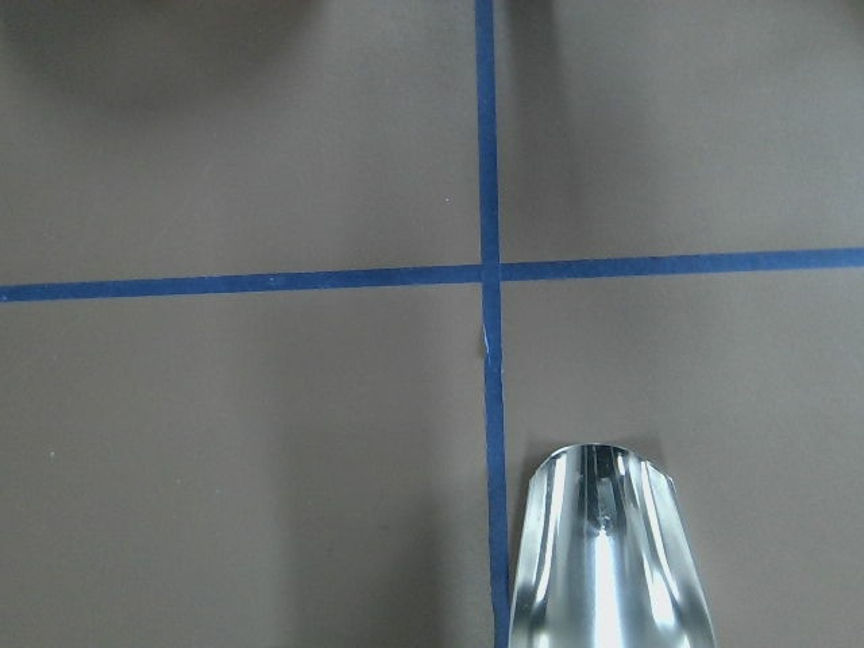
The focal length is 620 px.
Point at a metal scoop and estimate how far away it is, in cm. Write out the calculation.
Position in the image: (608, 579)
Edges: (520, 546), (687, 546)
Apparent span = 687 − 520 = 167 px
Real span ≈ 8.3 cm
Distance = focal length × real span ÷ apparent span = 620 × 8.3 ÷ 167 = 30.8 cm
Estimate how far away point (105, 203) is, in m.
0.364
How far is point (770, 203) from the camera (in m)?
0.327
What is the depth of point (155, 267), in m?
0.360
